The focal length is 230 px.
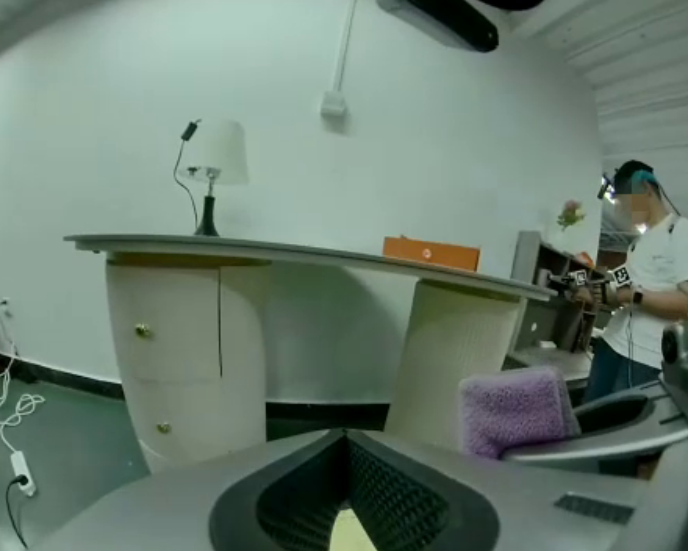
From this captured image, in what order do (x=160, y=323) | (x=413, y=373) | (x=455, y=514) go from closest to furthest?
(x=455, y=514) → (x=160, y=323) → (x=413, y=373)

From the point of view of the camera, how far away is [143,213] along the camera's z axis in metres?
0.76

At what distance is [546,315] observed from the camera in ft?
3.76

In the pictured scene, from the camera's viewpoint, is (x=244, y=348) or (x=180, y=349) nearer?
(x=180, y=349)

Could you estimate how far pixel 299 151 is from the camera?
858 millimetres

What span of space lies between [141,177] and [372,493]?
3.788 ft

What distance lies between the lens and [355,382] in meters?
0.98

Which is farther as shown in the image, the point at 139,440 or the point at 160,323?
the point at 139,440

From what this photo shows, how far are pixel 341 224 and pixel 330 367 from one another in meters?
0.59

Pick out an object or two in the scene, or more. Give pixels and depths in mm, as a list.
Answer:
- lamp (210, 166): 592 mm
- orange box (430, 251): 561 mm
- curved desk (316, 251): 373 mm

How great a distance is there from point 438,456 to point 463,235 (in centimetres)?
109.5

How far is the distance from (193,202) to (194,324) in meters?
0.62

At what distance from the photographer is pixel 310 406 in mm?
944

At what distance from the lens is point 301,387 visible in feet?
3.06

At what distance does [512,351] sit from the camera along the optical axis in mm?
971

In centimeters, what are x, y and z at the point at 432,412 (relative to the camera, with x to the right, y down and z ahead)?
(22.5, 33.7, 50.7)

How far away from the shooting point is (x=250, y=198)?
2.771 ft

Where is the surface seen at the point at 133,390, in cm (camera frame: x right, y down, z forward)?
(-44.3, 22.1, 35.7)
